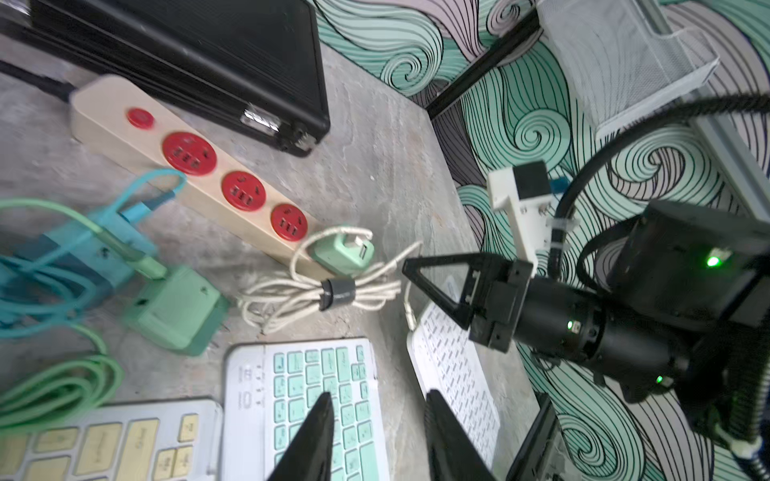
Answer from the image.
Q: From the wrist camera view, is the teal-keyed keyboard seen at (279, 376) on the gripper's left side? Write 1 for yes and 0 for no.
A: 1
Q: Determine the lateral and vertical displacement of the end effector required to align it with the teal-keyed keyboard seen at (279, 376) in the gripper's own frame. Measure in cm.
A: 8.3 centimeters left, then 10.4 centimeters down
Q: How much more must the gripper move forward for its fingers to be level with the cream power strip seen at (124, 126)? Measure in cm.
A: 14.1 centimeters
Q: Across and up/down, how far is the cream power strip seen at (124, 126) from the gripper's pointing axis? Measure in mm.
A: 178 millimeters left, then 73 millimeters up
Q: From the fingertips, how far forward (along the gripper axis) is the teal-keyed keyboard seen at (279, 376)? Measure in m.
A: 0.092 meters
